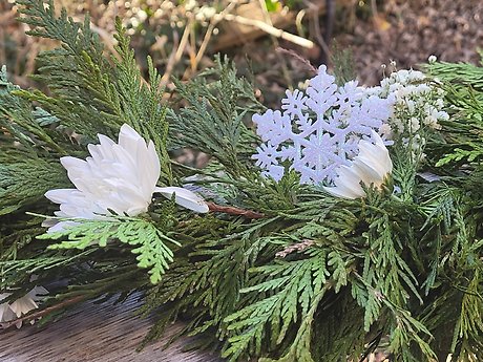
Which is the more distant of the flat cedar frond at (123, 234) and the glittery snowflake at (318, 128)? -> The glittery snowflake.
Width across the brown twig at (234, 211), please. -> Roughly 0.5cm.
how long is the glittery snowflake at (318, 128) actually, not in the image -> Roughly 10.3cm.
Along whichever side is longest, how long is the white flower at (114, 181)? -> Roughly 9.4cm.
